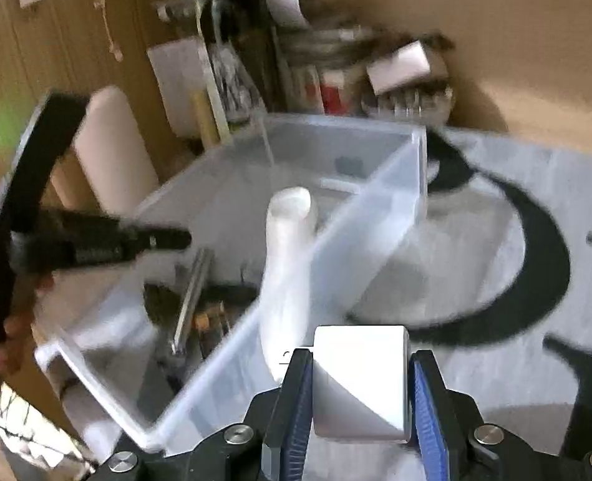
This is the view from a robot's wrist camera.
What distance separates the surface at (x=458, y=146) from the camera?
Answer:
I'd estimate 367 mm.
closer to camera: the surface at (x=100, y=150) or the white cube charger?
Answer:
I'd say the white cube charger.
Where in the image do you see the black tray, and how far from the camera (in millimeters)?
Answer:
I don't see a black tray.
